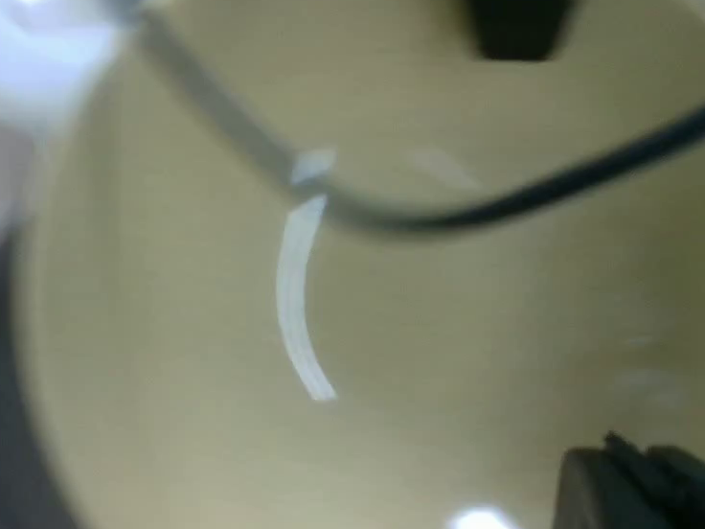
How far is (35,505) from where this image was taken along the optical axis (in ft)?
1.257

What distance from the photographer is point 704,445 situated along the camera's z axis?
22.3 centimetres

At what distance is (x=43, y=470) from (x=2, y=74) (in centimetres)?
19.2

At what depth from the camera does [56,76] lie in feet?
0.926

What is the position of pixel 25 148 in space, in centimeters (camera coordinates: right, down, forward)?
(-16.0, -5.7, 42.1)

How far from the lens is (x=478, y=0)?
215 millimetres

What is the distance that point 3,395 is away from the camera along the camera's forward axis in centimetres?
38.9

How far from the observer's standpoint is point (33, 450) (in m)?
0.388

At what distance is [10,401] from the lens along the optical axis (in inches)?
15.31

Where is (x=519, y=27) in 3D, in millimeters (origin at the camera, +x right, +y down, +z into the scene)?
(41, -58, 218)

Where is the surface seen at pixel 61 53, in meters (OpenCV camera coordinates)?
(-0.096, -0.070, 0.285)

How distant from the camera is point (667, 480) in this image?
9.8 cm

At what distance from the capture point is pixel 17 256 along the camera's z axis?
38.4cm
